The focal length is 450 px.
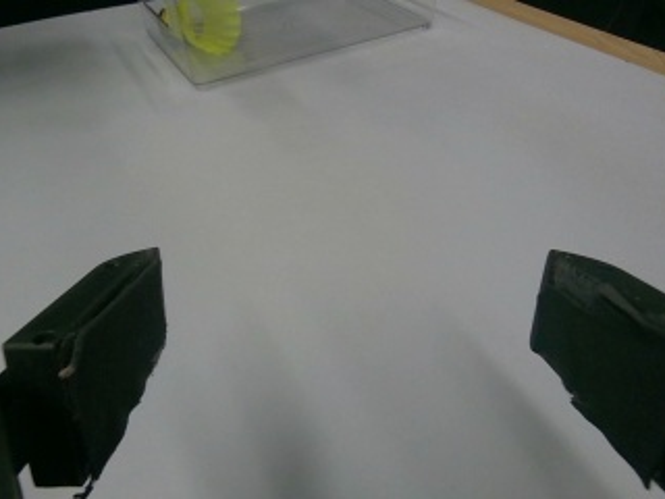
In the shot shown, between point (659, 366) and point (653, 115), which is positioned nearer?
point (659, 366)

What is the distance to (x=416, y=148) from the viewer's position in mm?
303

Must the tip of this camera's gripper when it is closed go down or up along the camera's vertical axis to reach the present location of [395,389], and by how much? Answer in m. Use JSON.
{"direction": "down", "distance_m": 0.050}

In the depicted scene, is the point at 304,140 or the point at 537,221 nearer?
the point at 537,221

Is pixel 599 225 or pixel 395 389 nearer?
pixel 395 389

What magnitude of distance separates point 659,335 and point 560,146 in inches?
10.64

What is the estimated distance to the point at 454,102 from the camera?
1.130ft

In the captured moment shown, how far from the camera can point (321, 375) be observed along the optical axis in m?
0.19

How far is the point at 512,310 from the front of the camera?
212 mm

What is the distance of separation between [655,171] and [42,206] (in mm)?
374

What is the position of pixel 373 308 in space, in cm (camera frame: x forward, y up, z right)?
(21.2, -2.8, 1.9)

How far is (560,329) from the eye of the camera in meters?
0.09

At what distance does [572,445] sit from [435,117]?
0.761 feet

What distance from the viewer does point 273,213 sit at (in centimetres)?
25.8

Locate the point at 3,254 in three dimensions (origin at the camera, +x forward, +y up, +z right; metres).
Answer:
(0.237, -0.003, -0.182)

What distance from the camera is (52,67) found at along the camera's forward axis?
402mm

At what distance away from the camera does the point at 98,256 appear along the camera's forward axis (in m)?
0.23

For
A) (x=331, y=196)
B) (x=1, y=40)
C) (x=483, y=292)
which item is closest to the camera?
(x=483, y=292)

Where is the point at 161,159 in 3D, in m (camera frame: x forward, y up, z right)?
(0.296, 0.061, -0.115)

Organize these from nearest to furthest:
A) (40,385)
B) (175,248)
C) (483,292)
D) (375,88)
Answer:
1. (40,385)
2. (483,292)
3. (175,248)
4. (375,88)

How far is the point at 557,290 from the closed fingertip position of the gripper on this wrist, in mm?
48

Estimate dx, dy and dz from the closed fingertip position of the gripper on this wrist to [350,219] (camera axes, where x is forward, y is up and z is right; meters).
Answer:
(0.142, 0.023, 0.008)

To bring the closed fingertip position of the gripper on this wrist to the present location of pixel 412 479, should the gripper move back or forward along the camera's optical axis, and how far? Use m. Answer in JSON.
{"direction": "forward", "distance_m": 0.048}

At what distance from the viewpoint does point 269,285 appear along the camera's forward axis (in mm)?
221

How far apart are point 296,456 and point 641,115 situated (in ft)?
1.09

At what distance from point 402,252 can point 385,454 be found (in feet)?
0.34

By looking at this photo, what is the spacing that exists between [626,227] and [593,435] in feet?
0.42
